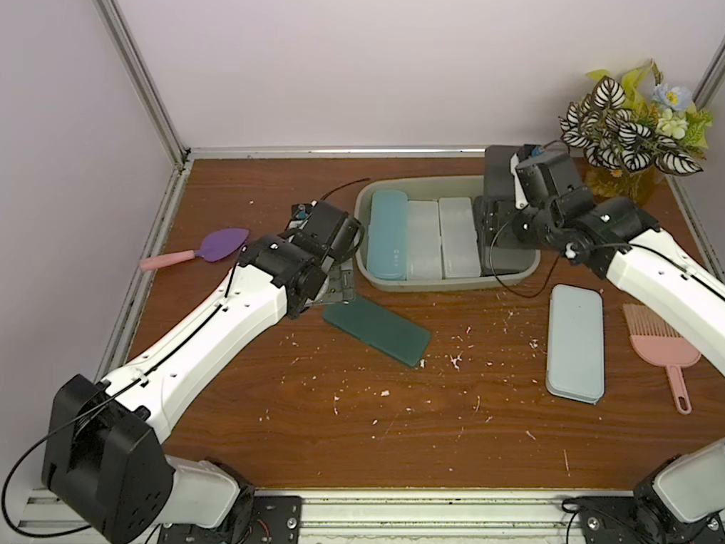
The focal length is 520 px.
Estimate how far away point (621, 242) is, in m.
0.530
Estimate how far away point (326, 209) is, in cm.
65.0
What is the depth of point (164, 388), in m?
0.441
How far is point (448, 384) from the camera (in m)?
0.885
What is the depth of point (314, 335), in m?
0.945
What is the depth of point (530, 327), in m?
0.954
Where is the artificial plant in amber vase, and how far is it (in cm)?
(629, 130), 89.3 cm
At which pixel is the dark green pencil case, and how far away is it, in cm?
(388, 331), 93.5 cm
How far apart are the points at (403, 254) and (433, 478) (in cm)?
39.6
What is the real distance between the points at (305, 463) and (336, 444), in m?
0.055
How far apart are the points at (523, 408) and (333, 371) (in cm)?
32.8
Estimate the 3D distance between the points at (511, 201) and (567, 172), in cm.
13.3
